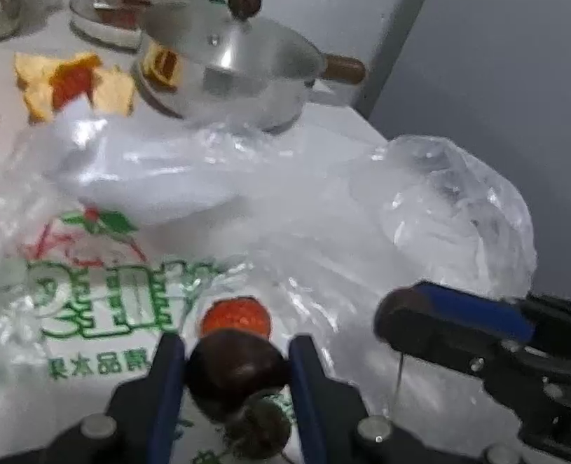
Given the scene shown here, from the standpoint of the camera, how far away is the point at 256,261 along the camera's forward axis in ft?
0.734

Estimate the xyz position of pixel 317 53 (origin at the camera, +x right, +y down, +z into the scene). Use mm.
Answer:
(33, -163, 371)

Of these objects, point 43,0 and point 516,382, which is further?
point 43,0

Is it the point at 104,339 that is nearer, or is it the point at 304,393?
the point at 304,393

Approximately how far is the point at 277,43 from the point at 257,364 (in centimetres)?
32.0

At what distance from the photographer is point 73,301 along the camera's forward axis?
19.1 cm

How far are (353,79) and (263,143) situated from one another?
0.291 m

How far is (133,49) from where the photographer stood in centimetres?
40.5

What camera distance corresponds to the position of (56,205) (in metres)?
0.142

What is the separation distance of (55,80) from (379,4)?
0.692 metres

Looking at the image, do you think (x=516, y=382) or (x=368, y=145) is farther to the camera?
(x=368, y=145)

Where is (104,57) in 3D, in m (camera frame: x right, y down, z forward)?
(-0.179, -0.178, 0.381)

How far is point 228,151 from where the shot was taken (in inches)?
6.46

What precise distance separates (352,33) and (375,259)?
2.283ft

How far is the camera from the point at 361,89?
882mm

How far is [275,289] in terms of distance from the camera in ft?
0.730

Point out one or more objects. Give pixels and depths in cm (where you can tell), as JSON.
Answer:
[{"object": "strawberry", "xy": [236, 317]}, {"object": "dark cherry", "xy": [236, 362], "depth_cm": 10.9}]

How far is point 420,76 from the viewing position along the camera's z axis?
21.83 inches
